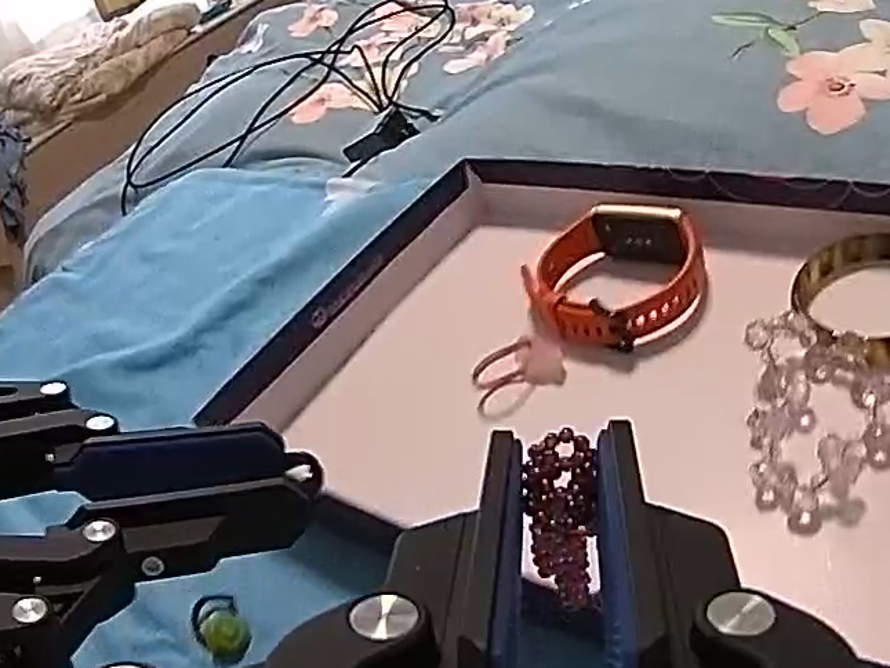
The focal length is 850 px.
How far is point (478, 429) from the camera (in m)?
0.296
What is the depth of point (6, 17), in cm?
210.3
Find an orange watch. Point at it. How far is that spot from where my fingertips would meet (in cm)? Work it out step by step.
Where the fingertips would meet: at (559, 482), depth ≈ 12.9 cm
Orange watch: at (635, 235), depth ≈ 34.0 cm
Ahead = object depth - fingertip depth = 34.0 - 12.9 = 21.1 cm
Right of the fingertips ≈ 3.2 cm
Down from the fingertips ≈ -4.2 cm
Straight-line distance = √(ahead² + right² + down²) = √(21.1² + 3.2² + (-4.2)²) = 21.8 cm
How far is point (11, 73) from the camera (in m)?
1.986
